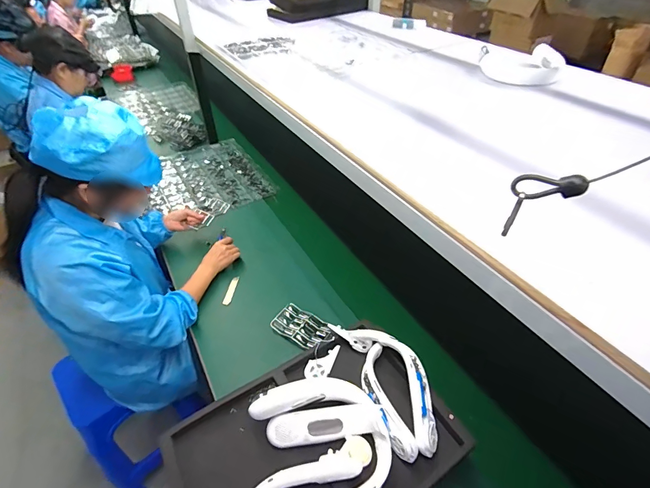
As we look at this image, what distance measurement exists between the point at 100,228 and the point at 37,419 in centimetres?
110.2

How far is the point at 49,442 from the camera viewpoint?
138.0 cm

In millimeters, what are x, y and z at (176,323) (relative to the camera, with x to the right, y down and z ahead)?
(-368, 197, 892)

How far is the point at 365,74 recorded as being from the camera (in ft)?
3.53

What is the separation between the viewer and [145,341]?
0.85 m

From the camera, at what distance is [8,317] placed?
191.6 cm

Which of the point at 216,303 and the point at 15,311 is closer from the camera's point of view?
the point at 216,303

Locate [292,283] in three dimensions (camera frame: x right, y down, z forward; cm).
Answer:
(-9.7, 11.8, 108.1)

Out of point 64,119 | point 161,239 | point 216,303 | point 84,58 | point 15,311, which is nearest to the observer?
point 64,119

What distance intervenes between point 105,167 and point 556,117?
1034mm

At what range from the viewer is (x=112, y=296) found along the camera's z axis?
79.3cm

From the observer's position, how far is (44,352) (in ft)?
5.11

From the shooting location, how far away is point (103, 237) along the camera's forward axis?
2.789 ft

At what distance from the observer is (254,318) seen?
3.239 feet

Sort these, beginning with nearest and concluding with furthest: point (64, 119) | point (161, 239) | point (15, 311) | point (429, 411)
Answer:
point (429, 411)
point (64, 119)
point (161, 239)
point (15, 311)

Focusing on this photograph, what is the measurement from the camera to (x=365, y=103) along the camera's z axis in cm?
102.3

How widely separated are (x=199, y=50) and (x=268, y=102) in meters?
0.62

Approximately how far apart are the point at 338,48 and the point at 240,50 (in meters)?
0.33

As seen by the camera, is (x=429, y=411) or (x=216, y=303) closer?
(x=429, y=411)

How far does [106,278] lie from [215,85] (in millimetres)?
1124

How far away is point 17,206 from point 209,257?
450 millimetres

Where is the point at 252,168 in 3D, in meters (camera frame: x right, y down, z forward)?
(-0.310, -0.322, 1.529)

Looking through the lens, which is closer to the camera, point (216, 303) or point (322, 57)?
point (216, 303)
